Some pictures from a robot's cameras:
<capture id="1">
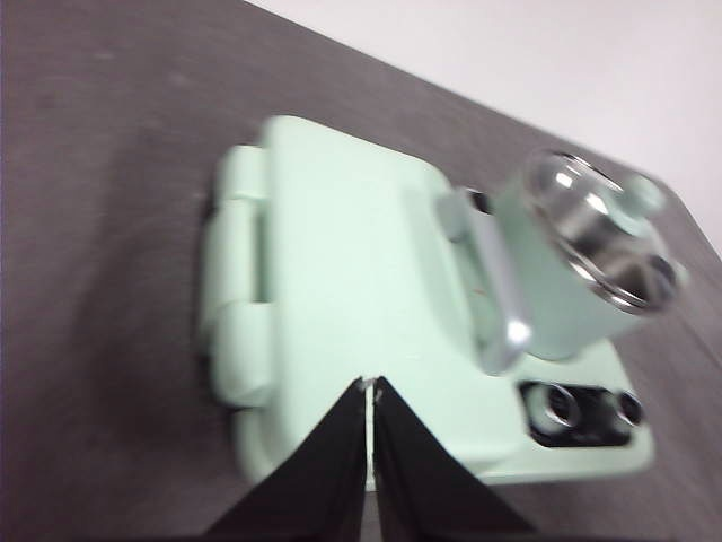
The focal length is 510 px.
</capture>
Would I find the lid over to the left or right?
right
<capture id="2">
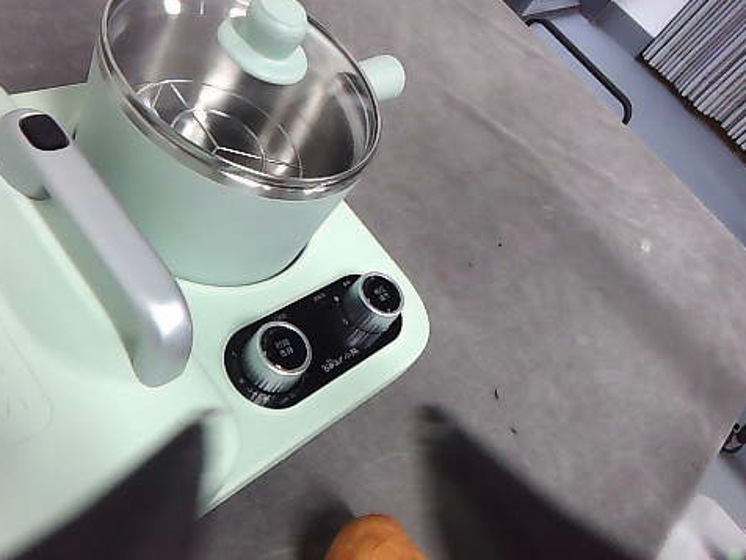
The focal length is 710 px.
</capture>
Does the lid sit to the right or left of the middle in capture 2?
left
